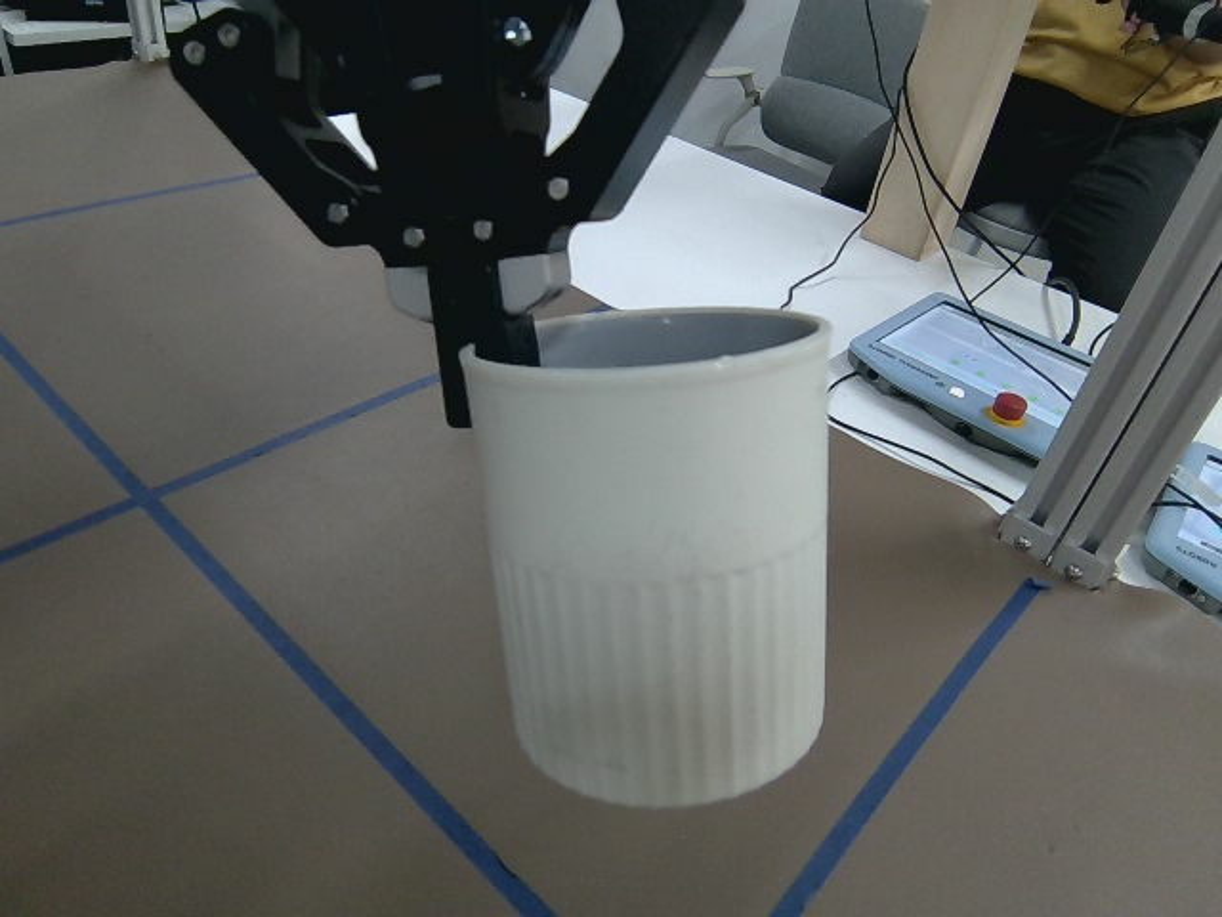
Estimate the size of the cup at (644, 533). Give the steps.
Actual size ~ 13.7 cm
Edges: (644, 312), (644, 805)
Size in pixels = 805 - 312 = 493 px
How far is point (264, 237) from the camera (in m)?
0.789
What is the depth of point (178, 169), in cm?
88.5
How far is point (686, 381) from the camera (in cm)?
19.0
